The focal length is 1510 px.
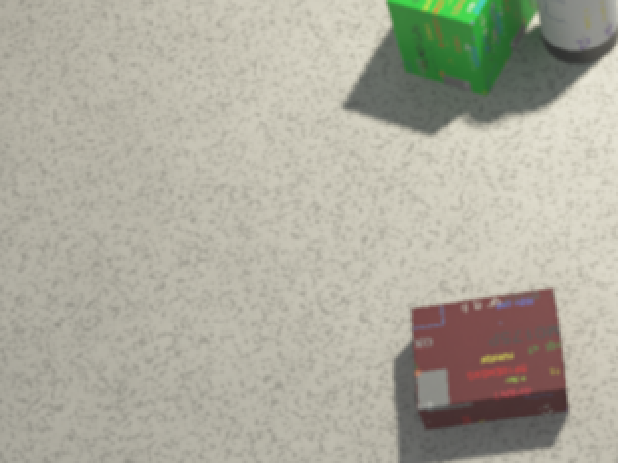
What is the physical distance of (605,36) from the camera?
1.02 meters

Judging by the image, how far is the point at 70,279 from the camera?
3.400 ft

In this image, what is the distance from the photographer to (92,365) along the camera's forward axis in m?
0.99

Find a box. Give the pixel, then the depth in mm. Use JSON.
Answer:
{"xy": [488, 359], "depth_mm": 892}

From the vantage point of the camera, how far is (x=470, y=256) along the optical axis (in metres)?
0.97

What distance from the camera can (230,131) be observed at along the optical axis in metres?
1.08

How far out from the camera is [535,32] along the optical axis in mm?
1065
